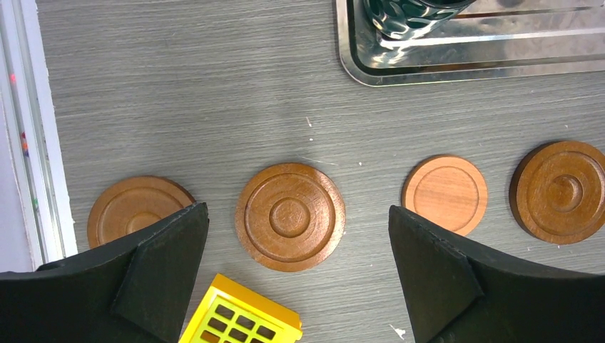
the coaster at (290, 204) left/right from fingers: 9mm to the left
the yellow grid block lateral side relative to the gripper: left
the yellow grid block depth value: 288mm
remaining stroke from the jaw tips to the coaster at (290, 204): 93mm
